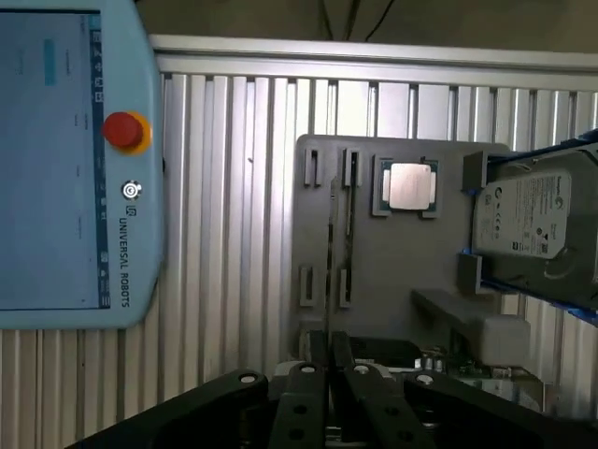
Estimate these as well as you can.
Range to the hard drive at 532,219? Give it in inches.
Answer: 10.5 inches.
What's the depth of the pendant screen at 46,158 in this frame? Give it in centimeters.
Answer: 32.1 centimeters.
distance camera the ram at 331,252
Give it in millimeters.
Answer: 350 millimeters.
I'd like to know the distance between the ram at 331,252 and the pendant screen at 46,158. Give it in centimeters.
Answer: 26.8 centimeters.
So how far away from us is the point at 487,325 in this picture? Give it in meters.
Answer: 0.220 meters.
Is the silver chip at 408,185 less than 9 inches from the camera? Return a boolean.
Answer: False
